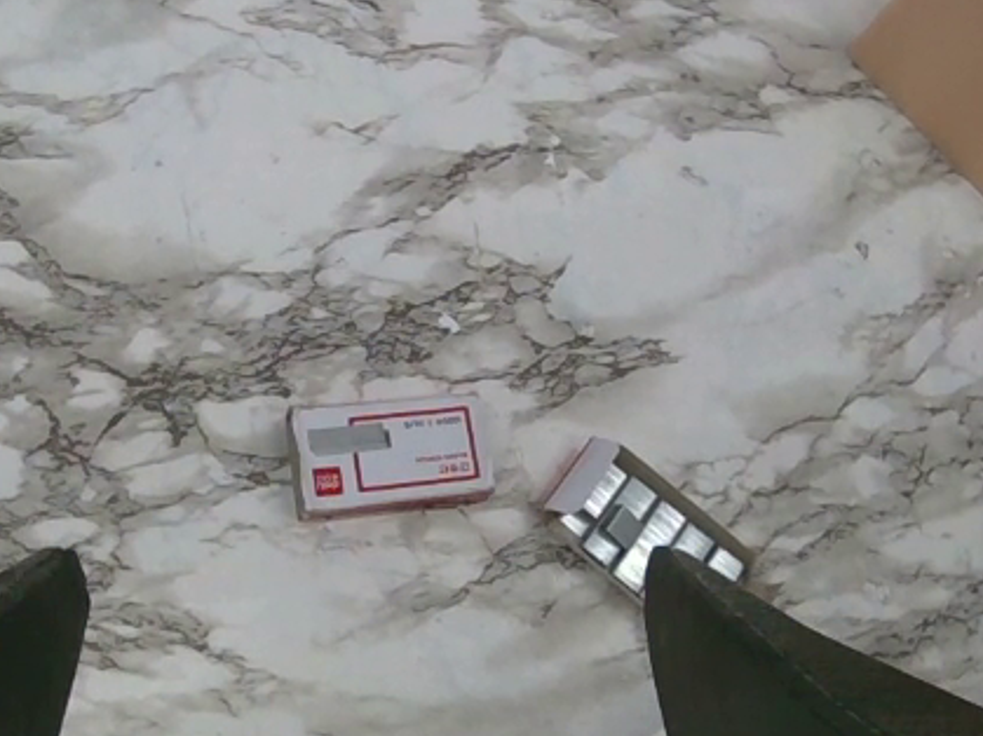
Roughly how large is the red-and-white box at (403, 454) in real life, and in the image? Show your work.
Physical span ≈ 6.6 cm
Edges: (295, 464), (484, 447)
Apparent span = sqrt((484 - 295)^2 + (464 - 447)^2) = 190 px
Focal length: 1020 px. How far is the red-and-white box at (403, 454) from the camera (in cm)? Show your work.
Distance = focal length * physical span / apparent span = 1020 * 6.6 / 190 = 35.4 cm
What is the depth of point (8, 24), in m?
0.389
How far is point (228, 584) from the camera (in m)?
0.346
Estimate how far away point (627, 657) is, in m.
0.363
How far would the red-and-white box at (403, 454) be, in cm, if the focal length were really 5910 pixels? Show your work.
Distance = focal length * physical span / apparent span = 5910 * 6.6 / 190 = 205.3 cm
